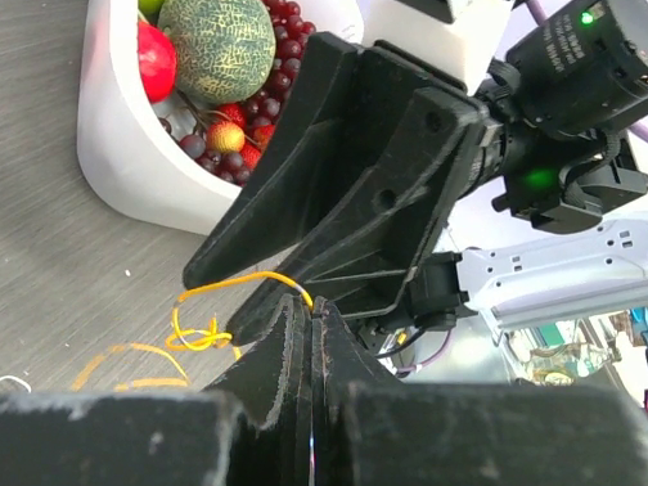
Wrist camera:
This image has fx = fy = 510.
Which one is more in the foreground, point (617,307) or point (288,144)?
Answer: Point (288,144) is nearer the lens.
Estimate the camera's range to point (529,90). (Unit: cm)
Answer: 23.5 cm from the camera.
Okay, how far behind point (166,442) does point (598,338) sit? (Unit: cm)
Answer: I'd say 102.9 cm.
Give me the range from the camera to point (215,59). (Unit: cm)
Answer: I'd estimate 46.7 cm.
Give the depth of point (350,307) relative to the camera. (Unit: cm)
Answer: 22.6 cm.
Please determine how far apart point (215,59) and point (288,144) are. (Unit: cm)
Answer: It's about 29.7 cm.
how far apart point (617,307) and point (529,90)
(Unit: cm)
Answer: Approximately 69.8 cm.
